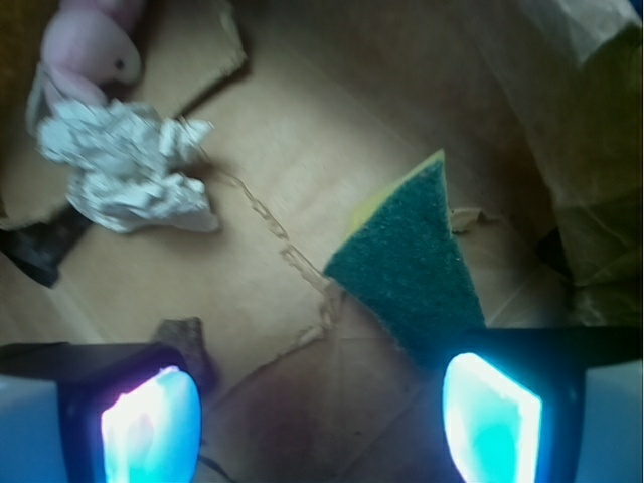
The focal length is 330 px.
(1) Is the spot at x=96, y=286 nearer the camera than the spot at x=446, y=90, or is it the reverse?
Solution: the spot at x=446, y=90
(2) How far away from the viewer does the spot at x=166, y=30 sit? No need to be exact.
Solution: about 0.16 m
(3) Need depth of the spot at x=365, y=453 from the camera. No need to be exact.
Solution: about 0.13 m
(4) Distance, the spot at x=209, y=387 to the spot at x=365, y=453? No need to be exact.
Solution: about 0.07 m
